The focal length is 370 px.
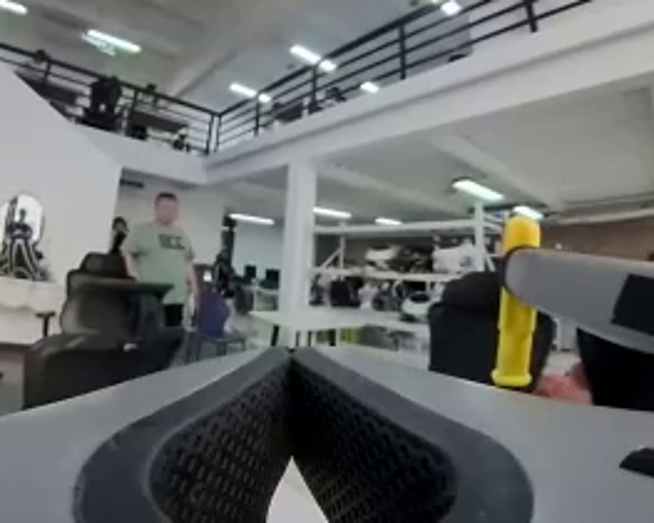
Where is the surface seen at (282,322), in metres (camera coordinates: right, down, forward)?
(-0.333, 0.468, 2.907)

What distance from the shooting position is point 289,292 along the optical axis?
4.050m

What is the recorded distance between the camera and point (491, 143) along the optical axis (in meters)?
4.023

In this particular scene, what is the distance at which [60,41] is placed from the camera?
6.060 metres

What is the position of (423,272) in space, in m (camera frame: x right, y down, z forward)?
(0.803, 0.105, 3.170)

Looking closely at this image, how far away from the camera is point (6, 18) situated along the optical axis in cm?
505.0

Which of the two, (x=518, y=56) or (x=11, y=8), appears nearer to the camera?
(x=518, y=56)

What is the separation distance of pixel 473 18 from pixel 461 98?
0.932 metres

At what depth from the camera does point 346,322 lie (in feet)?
10.547

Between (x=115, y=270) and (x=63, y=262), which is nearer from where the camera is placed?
(x=115, y=270)

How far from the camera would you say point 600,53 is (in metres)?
2.093

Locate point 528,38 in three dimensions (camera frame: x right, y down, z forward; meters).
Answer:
(1.552, -1.554, 2.320)

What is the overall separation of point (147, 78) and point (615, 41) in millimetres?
8971

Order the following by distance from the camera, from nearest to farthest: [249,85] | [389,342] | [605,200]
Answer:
[389,342] < [605,200] < [249,85]

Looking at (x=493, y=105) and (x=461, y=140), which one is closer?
(x=493, y=105)

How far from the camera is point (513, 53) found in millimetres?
2401

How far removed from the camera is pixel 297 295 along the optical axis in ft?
13.209

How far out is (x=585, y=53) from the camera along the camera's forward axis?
215.5 cm

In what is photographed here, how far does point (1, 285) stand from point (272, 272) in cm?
575.8

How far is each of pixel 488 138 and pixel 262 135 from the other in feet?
8.698

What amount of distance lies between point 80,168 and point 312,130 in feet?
8.103

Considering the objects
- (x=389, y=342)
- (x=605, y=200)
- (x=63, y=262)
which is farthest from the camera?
(x=605, y=200)

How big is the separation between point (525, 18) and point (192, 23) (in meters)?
6.469
